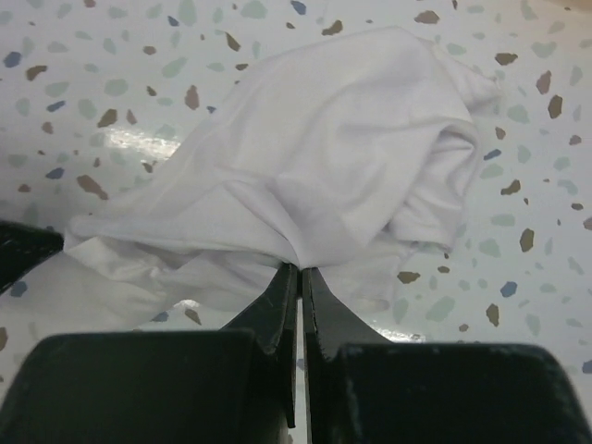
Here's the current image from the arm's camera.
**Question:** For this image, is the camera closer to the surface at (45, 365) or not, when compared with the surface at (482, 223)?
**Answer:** Yes.

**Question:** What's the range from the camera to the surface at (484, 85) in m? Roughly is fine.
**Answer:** 0.30

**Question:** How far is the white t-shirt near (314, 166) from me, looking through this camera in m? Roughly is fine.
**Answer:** 0.29

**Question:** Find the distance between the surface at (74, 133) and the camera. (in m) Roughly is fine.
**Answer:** 0.31

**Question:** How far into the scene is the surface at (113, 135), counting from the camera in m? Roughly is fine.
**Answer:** 0.31

